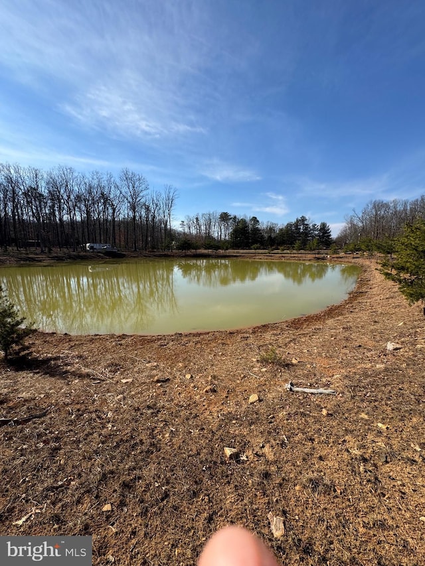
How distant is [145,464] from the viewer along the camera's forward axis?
2.43 m

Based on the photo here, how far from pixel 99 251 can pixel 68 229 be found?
15.7 m

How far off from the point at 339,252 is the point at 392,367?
142ft

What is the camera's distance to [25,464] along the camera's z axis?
2385 mm

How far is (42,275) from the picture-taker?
20.9 metres

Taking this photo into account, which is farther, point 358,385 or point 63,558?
point 358,385

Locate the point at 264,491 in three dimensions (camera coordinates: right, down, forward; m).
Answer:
(0.45, 1.80, 2.12)

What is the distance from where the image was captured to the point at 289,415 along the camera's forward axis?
3.10 m

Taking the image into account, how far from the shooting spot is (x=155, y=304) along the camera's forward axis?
468 inches

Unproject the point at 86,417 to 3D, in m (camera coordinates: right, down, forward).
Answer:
(-1.63, 1.75, 3.18)

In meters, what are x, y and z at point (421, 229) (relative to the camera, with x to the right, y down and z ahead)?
(5.28, -1.36, 6.21)

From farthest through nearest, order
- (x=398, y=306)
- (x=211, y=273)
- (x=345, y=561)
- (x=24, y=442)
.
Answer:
(x=211, y=273) → (x=398, y=306) → (x=24, y=442) → (x=345, y=561)

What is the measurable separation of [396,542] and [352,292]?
14016 millimetres

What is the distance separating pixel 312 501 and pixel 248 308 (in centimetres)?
877

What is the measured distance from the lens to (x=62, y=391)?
3922 millimetres

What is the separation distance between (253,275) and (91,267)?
59.7ft

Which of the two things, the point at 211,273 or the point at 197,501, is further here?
the point at 211,273

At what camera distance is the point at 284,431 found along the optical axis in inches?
111

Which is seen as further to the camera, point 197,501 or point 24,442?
point 24,442

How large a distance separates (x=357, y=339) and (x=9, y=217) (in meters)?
53.0

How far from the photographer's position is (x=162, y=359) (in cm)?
543

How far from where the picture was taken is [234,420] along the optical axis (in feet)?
10.2

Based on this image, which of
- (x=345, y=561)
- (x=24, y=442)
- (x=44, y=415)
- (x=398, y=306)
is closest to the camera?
(x=345, y=561)
